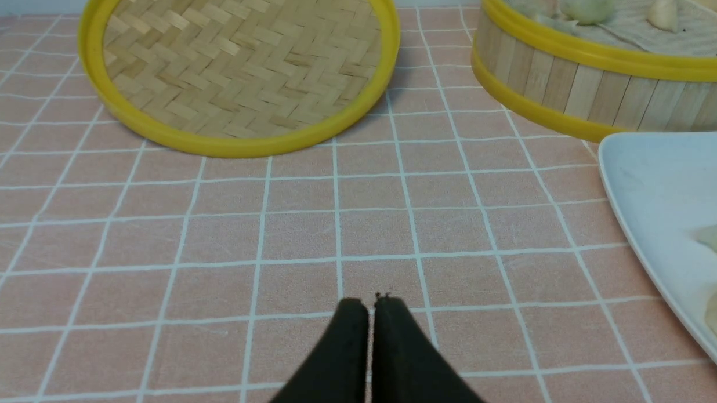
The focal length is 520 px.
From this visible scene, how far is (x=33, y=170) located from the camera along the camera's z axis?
0.37 meters

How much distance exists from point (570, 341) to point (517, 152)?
0.540 feet

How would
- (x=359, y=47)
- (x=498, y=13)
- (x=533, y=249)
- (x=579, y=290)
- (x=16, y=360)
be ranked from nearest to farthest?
(x=16, y=360) → (x=579, y=290) → (x=533, y=249) → (x=498, y=13) → (x=359, y=47)

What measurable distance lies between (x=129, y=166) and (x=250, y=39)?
0.17m

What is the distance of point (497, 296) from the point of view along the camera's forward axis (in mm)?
293

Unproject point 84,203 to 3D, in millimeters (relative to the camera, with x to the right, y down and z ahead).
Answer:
(-180, 2, 346)

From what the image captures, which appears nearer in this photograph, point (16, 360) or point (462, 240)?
point (16, 360)

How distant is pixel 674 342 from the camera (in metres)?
0.27

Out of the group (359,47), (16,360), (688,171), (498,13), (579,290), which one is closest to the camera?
(16,360)

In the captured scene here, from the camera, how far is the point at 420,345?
0.300ft

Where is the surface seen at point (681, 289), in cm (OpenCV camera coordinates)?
(17.9, 4.9, 29.1)

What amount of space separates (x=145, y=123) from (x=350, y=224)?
17.5 centimetres

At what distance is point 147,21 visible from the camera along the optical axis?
45.6cm

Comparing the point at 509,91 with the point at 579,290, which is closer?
the point at 579,290

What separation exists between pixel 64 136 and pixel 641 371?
413 mm

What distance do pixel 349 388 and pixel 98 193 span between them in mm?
327

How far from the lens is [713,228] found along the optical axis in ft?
1.07

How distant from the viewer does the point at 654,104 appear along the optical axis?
1.220ft

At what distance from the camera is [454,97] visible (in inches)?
17.81

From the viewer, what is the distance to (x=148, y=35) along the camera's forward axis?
1.476 feet

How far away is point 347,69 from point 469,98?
4.24 inches

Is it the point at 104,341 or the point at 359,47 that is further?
the point at 359,47

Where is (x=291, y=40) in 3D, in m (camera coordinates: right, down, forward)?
(-0.060, -0.145, 0.475)
